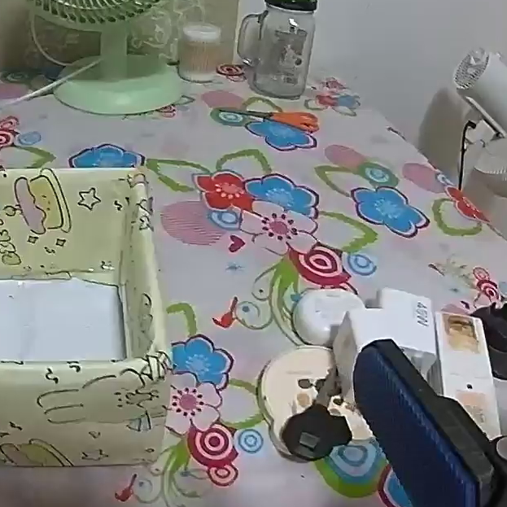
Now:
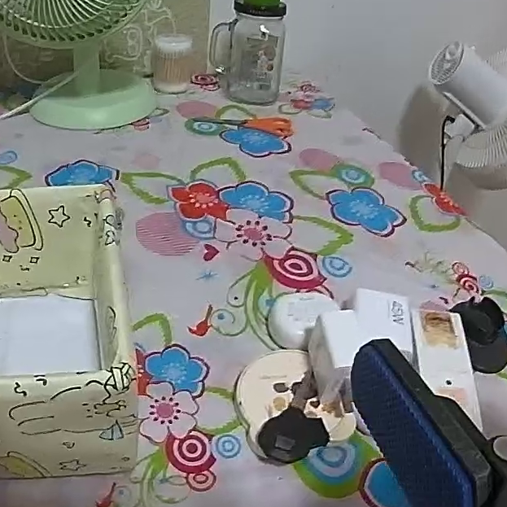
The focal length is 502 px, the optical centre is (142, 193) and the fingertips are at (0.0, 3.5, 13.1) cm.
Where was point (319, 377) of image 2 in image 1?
[343, 375]
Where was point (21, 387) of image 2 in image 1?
[53, 374]
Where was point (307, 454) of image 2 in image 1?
[329, 452]
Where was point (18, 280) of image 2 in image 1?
[42, 262]
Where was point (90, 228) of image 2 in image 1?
[121, 212]
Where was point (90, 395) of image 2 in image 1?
[124, 384]
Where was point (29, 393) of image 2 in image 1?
[61, 380]
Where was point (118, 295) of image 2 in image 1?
[154, 283]
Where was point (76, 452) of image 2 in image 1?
[100, 441]
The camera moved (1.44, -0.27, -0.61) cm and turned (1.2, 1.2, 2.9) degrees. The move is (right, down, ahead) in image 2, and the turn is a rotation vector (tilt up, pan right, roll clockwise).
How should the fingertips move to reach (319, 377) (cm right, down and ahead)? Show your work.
Match in image 1: (343, 375)
Lens distortion: too large to triangulate
Depth ~ 28.6 cm
Right of the camera ~ 11.1 cm
Down from the camera ~ 11.6 cm
Offset = (right, down, depth) - fingertips = (11.1, 11.6, 28.6) - (0.0, 3.5, 13.1) = (11.1, 8.1, 15.5) cm
If I closed now, would that point be between the fingertips? no
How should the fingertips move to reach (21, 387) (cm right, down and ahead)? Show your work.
Match in image 1: (53, 374)
Lens distortion: too large to triangulate
Depth ~ 19.3 cm
Right of the camera ~ -5.0 cm
Down from the camera ~ 8.1 cm
Offset = (right, down, depth) - fingertips = (-5.0, 8.1, 19.3) - (0.0, 3.5, 13.1) = (-5.0, 4.6, 6.2) cm
If I closed now, would that point be between the fingertips? no
